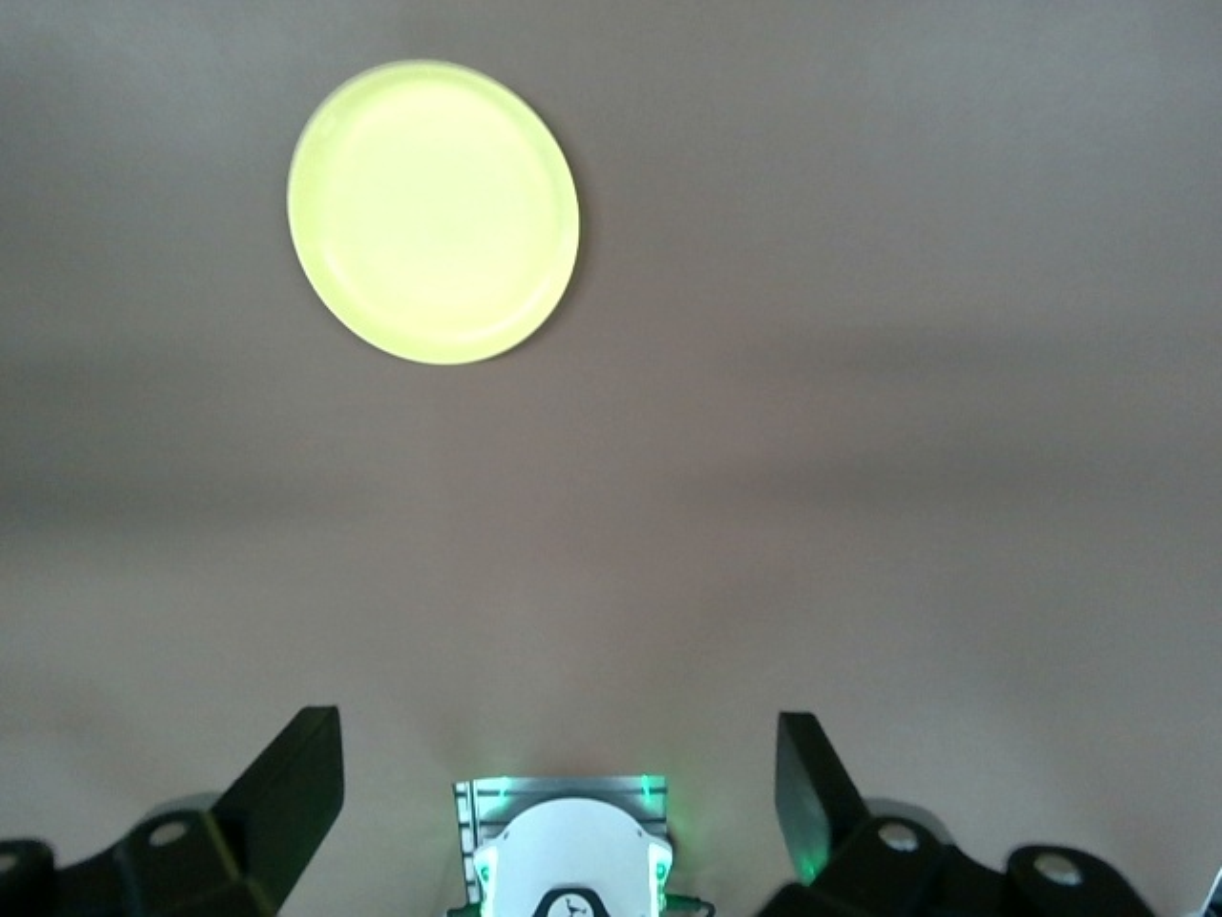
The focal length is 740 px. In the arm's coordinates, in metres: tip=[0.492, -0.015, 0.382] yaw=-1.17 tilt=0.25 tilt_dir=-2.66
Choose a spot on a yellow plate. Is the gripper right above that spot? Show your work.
Yellow plate: pixel (430, 186)
Where the gripper would land: (583, 355)
Error right in the image ≈ -0.095 m
Error up in the image ≈ 0.114 m
Image right, in the arm's axes = (cos(yaw), sin(yaw)) = (cos(-1.17), sin(-1.17)) = (0.390, -0.921)
Image up, in the arm's axes = (-sin(yaw), cos(yaw)) = (0.921, 0.390)
Move = error right × image right + error up × image up = -0.095 × (0.390, -0.921) + 0.114 × (0.921, 0.390) = (0.068, 0.132) m
Target = tip + move = (0.492, -0.015) + (0.068, 0.132) = (0.560, 0.117) m
Distance to move = √(0.068² + 0.132²) = 0.148 m
Lined up (within 0.02 m)? 0.148 ≥ 0.02, so no
